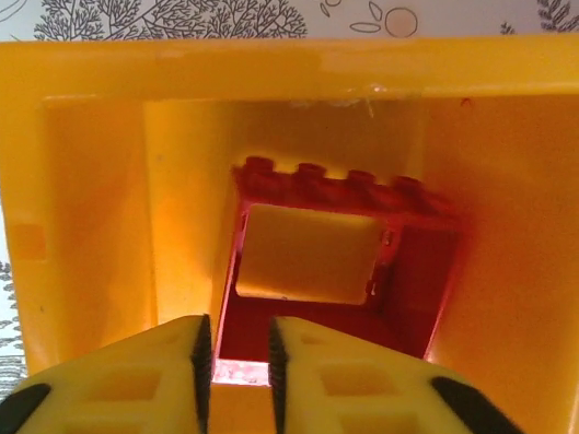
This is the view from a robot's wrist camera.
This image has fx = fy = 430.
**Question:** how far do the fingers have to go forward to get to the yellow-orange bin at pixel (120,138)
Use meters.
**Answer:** 0.043 m

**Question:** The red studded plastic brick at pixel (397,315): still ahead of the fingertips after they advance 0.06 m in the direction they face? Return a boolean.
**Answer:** false

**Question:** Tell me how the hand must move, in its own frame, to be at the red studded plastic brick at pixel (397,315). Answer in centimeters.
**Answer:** 5.5 cm to the right, 3.3 cm down, 4.1 cm forward

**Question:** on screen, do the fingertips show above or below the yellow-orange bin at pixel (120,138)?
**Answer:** below

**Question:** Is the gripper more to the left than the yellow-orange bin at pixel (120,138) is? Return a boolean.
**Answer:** false

